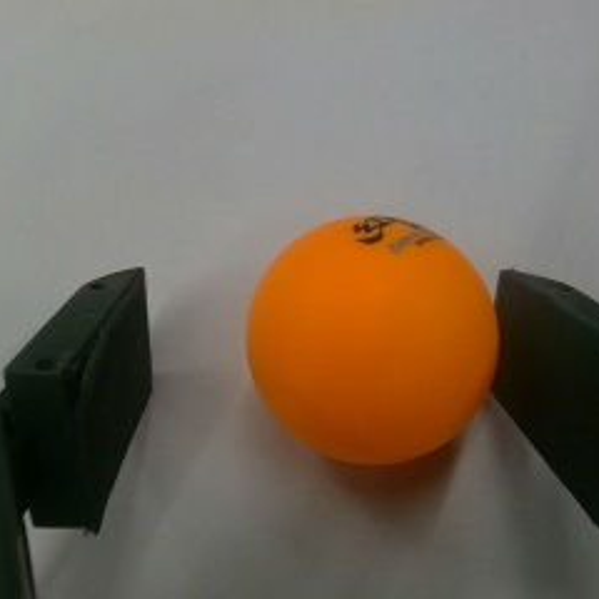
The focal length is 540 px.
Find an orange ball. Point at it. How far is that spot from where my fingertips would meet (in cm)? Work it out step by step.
Where the fingertips would meet: pixel (313, 309), depth ≈ 11.2 cm
Orange ball: pixel (373, 333), depth ≈ 7.5 cm
Forward = object depth - fingertip depth = 7.5 - 11.2 = -3.7 cm
Right of the fingertips ≈ 0.5 cm
Down from the fingertips ≈ 0.3 cm
Straight-line distance = √(forward² + right² + down²) = √((-3.7)² + 0.5² + 0.3²) = 3.7 cm
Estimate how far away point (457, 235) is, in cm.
12.4
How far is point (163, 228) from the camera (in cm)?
12.2
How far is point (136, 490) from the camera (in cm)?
9.6
